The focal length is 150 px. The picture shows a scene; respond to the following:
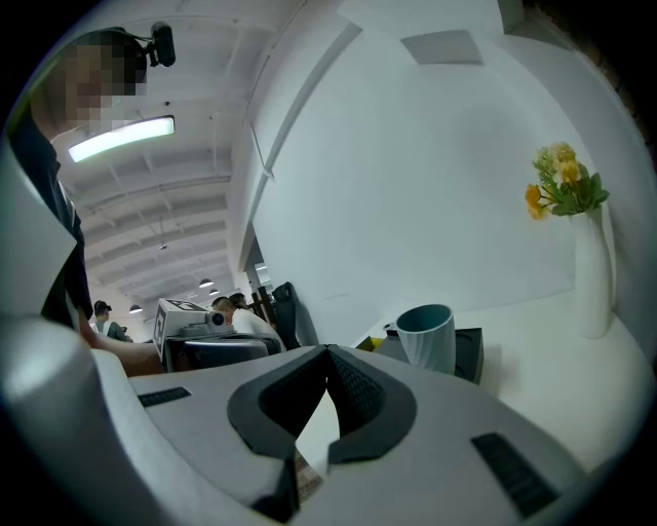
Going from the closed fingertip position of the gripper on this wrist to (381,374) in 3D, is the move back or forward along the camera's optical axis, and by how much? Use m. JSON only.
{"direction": "back", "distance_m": 0.038}

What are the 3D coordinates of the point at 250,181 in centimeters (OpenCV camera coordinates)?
(-88.1, -94.6, 153.2)

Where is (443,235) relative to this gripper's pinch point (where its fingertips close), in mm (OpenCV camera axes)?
(393, -149, 337)

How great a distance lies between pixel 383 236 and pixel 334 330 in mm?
816

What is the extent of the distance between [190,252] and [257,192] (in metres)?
4.613

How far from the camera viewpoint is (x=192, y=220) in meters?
3.228

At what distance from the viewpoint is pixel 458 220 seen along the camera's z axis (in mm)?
394

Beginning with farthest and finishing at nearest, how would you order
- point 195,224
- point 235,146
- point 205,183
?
point 195,224
point 205,183
point 235,146

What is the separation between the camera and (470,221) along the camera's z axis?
365 millimetres

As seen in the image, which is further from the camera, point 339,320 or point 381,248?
point 339,320

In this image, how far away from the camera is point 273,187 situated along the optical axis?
1257 millimetres

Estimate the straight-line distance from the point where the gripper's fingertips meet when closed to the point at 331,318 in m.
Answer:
1.067

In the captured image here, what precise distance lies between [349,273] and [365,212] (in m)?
0.341

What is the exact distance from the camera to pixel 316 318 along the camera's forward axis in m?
1.283

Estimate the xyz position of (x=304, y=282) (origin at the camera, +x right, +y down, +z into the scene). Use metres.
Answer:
(-0.200, 0.145, 1.267)

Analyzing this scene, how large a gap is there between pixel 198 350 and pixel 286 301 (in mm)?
1305

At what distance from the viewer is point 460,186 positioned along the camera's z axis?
356 millimetres

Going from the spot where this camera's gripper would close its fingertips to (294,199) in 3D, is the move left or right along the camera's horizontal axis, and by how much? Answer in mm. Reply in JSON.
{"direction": "left", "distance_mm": 242}

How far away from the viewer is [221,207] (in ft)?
10.566

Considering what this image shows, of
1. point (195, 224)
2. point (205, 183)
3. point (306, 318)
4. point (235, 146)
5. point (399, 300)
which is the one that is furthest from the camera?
point (195, 224)

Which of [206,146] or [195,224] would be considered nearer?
[206,146]

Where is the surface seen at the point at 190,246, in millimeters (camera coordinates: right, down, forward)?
(-4460, -598, 4016)

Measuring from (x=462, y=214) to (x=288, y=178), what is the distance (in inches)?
42.33

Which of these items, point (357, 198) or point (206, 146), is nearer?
point (357, 198)

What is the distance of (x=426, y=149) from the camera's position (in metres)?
0.391

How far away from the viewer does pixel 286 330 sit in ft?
4.292

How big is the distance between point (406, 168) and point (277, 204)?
1101 millimetres
